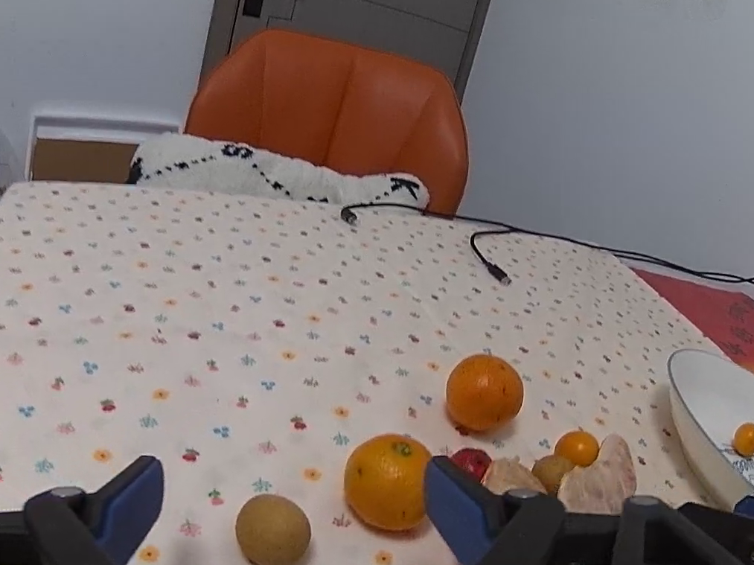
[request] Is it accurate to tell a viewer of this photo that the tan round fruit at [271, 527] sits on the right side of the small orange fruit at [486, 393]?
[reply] No.
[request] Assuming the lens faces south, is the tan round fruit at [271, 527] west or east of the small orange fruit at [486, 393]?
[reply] East.
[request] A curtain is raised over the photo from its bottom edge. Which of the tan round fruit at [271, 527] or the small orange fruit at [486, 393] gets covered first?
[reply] The tan round fruit.
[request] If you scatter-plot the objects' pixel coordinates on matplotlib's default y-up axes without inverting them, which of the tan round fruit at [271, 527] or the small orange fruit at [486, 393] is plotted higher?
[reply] The tan round fruit.
